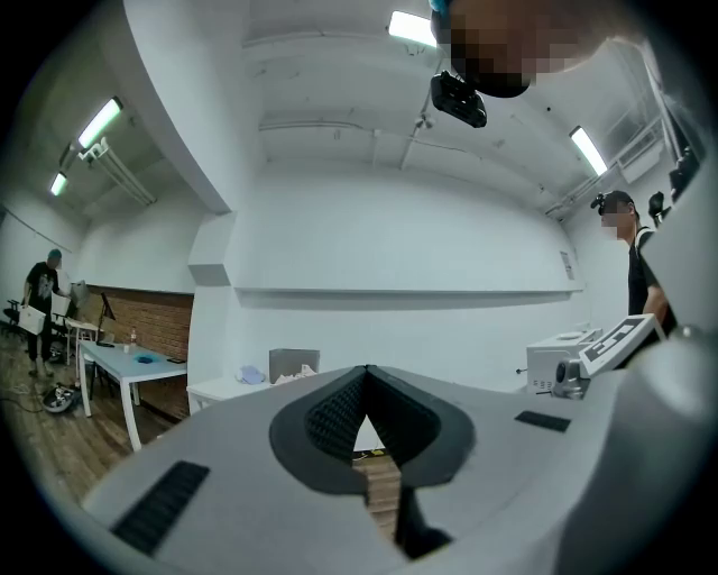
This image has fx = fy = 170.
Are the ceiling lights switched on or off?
Switched on.
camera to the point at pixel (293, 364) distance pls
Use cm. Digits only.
106
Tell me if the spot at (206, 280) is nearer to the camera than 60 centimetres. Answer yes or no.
No
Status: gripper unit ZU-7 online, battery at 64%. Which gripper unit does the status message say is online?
The status message says gripper unit ZU-7 is online.
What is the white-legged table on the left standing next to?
It is standing next to the low brick section of wall.
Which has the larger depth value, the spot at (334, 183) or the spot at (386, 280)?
spot at (334, 183)
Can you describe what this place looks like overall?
It is a white-walled room with a wooden floor, a low brick section of wall on the left and bright ceiling lights. A few people in dark tops are around, along with tables and some white equipment on the right. A grey gripper with dark, textured fingers fills the foreground.
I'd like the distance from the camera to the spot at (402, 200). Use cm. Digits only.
163
